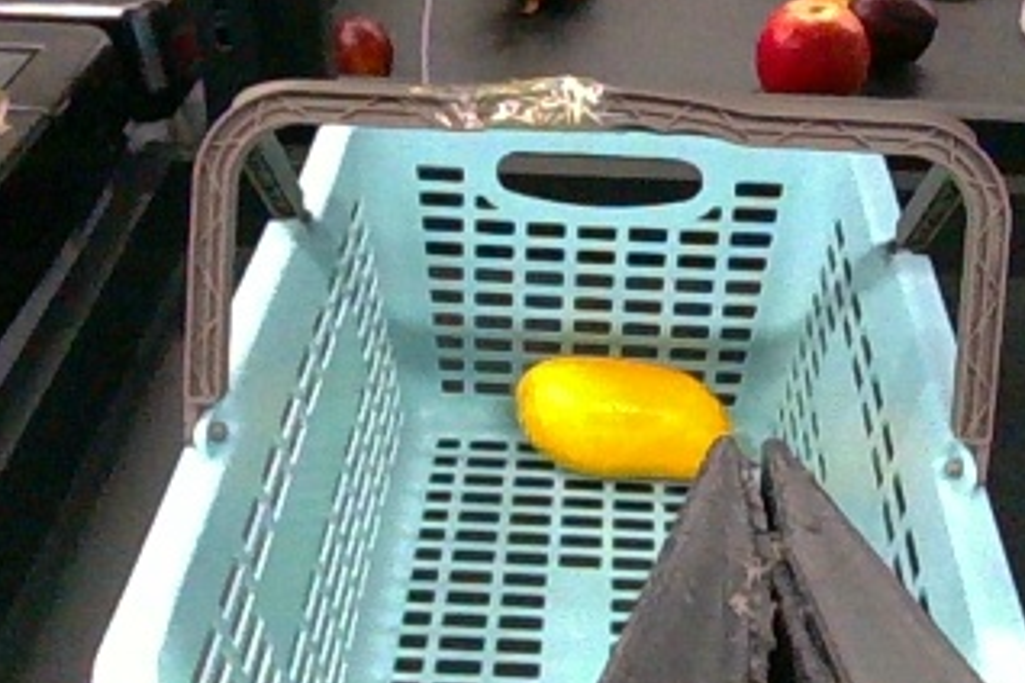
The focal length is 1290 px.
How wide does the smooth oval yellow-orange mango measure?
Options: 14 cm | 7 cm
7 cm
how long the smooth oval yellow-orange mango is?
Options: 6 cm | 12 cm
12 cm
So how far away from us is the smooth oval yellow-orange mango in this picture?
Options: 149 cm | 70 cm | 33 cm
70 cm
